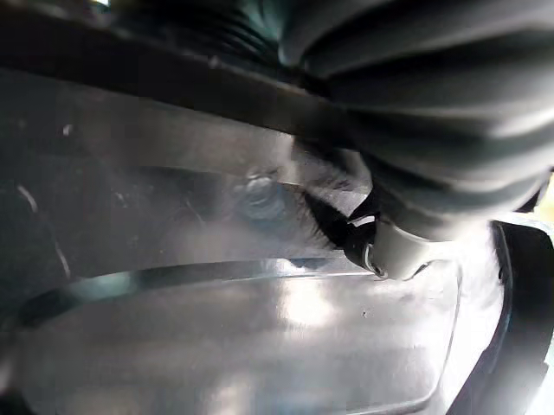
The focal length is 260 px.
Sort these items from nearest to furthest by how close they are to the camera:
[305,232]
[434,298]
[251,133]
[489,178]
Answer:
[489,178] → [251,133] → [305,232] → [434,298]

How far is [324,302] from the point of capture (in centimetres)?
11.8

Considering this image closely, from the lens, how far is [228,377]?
11.1cm

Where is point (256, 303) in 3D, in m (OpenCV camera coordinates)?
(-0.011, 0.036, 0.107)

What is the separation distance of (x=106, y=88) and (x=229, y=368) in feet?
0.356

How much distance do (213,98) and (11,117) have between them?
5.1 cm

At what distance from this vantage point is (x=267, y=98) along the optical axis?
6.5 centimetres

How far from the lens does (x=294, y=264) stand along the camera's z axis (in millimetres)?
109

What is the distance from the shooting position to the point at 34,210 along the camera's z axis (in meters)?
0.076

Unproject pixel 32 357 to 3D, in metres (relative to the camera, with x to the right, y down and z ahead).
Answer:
(-0.080, 0.045, 0.082)

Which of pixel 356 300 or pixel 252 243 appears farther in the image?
pixel 356 300

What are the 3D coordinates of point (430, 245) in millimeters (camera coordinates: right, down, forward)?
(39, 8, 71)

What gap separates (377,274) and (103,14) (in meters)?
0.098

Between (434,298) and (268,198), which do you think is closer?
(268,198)

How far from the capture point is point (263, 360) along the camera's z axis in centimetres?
11.2

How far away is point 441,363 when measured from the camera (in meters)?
0.168

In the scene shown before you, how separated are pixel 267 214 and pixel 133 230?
1.84 inches

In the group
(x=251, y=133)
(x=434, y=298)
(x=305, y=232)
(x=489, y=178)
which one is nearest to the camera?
(x=489, y=178)

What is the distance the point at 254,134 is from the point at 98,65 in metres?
0.042

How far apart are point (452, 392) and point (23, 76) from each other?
26.4 centimetres

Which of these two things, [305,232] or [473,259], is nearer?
[305,232]

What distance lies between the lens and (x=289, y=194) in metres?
0.103

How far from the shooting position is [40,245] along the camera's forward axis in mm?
79
